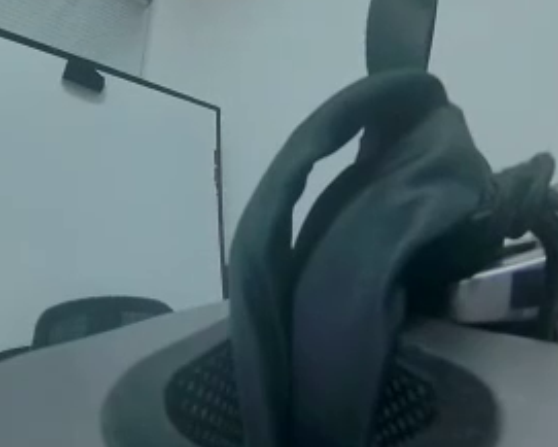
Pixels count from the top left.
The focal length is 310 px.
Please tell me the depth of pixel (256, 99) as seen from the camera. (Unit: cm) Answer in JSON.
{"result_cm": 123.2}

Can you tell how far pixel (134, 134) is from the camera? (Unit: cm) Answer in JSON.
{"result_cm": 87.8}

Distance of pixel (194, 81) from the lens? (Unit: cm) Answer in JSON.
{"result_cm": 144.0}

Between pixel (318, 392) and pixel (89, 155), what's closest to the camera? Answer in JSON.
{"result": "pixel (318, 392)"}

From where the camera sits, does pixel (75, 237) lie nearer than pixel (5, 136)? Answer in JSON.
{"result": false}

